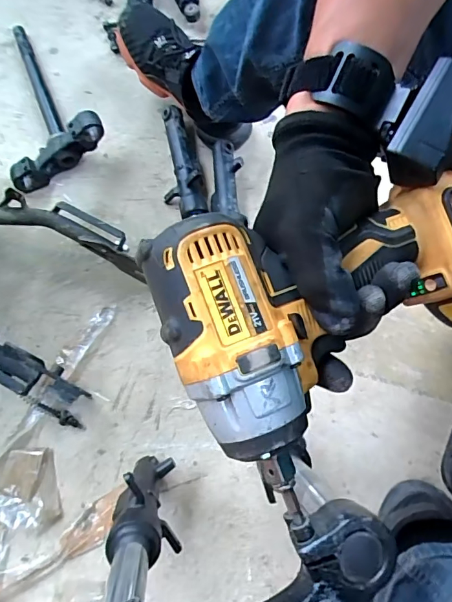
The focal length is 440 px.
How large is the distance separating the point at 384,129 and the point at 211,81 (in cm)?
42.9

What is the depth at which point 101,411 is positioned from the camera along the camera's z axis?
60.2cm

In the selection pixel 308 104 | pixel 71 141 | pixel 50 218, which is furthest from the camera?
pixel 71 141

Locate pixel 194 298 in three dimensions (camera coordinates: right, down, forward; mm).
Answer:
(-15, -1, 210)

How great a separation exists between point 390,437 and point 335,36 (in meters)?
0.48

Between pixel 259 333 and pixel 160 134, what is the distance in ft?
2.20

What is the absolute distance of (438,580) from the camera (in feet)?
1.29

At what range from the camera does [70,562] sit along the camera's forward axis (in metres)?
0.53

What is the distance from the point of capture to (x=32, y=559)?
0.54m

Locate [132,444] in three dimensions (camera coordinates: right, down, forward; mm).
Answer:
(-122, 189, 583)

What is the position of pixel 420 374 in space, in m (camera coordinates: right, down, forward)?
(0.263, 0.099, 0.599)

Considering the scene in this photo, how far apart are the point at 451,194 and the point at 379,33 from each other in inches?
3.95

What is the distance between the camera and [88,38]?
889 millimetres

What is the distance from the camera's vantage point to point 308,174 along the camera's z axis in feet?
0.78

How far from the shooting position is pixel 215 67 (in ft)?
1.98

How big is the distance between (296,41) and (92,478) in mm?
558

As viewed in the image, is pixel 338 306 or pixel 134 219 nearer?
pixel 338 306

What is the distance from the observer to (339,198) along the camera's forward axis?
0.23 meters

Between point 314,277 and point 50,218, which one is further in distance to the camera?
point 50,218

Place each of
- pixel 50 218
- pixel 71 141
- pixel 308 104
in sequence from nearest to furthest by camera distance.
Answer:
1. pixel 308 104
2. pixel 50 218
3. pixel 71 141

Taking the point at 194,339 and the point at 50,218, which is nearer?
the point at 194,339

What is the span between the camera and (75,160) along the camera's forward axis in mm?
745

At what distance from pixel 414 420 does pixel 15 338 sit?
0.56m
